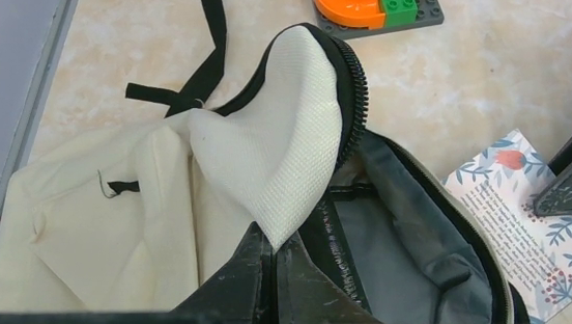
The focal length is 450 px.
- Of pixel (508, 246) and pixel (57, 35), which has the smaller depth?
= pixel (508, 246)
- Distance from camera: which is greater, pixel (95, 146) or pixel (227, 193)?
= pixel (95, 146)
- Is pixel (323, 172) at a shallower depth than pixel (348, 176)?
= Yes
- Give the depth of pixel (410, 250) relative to the camera. I need it in centimetres. Number only.
= 31.8
- Pixel (227, 193) is how far from pixel (323, 172)? I need it in centimetres. Number only.
= 3.6
- Tell me how far it is between pixel (95, 146) and pixel (508, 246). I need it in centimetres. Number only.
= 35.9
